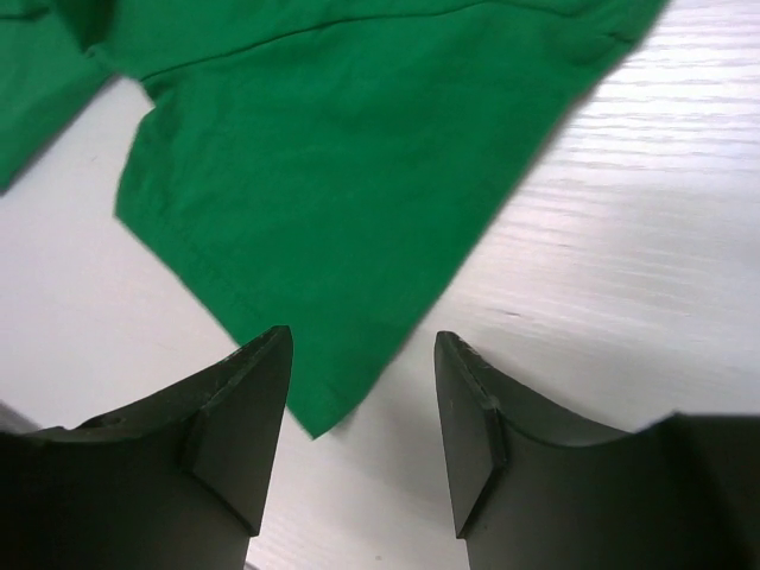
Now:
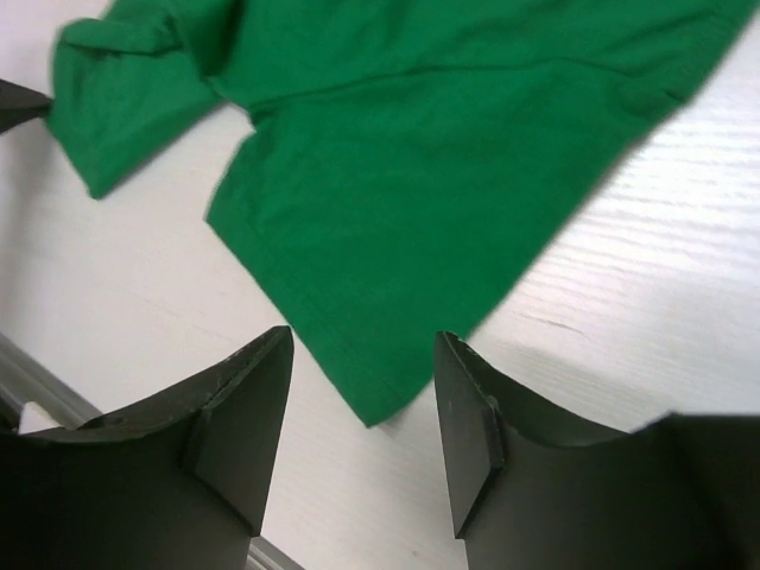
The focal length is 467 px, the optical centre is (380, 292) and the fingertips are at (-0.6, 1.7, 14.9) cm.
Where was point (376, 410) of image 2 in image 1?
[322, 417]
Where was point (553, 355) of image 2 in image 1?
[506, 347]
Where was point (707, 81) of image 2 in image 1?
[657, 18]
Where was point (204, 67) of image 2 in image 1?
[83, 33]
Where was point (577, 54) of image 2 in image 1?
out of view
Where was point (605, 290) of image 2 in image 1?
[555, 271]
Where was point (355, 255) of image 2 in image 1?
[283, 247]
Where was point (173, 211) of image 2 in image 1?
[81, 207]
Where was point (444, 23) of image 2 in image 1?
out of view
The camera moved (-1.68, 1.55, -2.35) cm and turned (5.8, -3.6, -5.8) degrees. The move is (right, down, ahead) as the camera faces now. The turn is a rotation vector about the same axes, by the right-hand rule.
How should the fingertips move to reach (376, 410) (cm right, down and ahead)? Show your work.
In image 1: (322, 417)
Lens distortion: small
Without the rotation = (322, 417) rotated by (-5.8, 3.6, 5.8) degrees = (335, 463)
Shift in y = 463 − 410 = 53 px
Pixels from centre = 463 − 292 = 171 px
Depth = (focal length × move down − pixels from centre × move ahead) / shift = (467 × 1.55 − 171 × (-2.35)) / 53 = (723.85 − (-401.85)) / 53 = 1125.7 / 53 = 21.2 cm
Right of the camera = (x − centre x) × depth / focal length = (376 − 380) × 21.2 / 467 = -0.2 cm
Down from the camera = (y − centre y) × depth / focal length = (410 − 292) × 21.2 / 467 = 5.4 cm
Offset = (right, down, depth) − fingertips = (-0.2, 5.4, 21.2) − (-0.6, 1.7, 14.9) = (0.4, 3.7, 6.3) cm
If I closed now, would that point be between the fingertips? no
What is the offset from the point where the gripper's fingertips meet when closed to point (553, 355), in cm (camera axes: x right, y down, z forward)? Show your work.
In image 1: (506, 347)
Lens distortion: small
Without the rotation = (506, 347) rotated by (-5.8, 3.6, 5.8) degrees = (532, 412)
Shift in y = 412 − 355 = 57 px
Pixels from centre = 412 − 292 = 120 px
Depth = (focal length × move down − pixels from centre × move ahead) / shift = (467 × 1.55 − 120 × (-2.35)) / 57 = (723.85 − (-282)) / 57 = 1005.85 / 57 = 17.6 cm
Right of the camera = (x − centre x) × depth / focal length = (553 − 380) × 17.6 / 467 = 6.5 cm
Down from the camera = (y − centre y) × depth / focal length = (355 − 292) × 17.6 / 467 = 2.4 cm
Offset = (right, down, depth) − fingertips = (6.5, 2.4, 17.6) − (-0.6, 1.7, 14.9) = (7.1, 0.7, 2.7) cm
If I closed now, would that point be between the fingertips? no
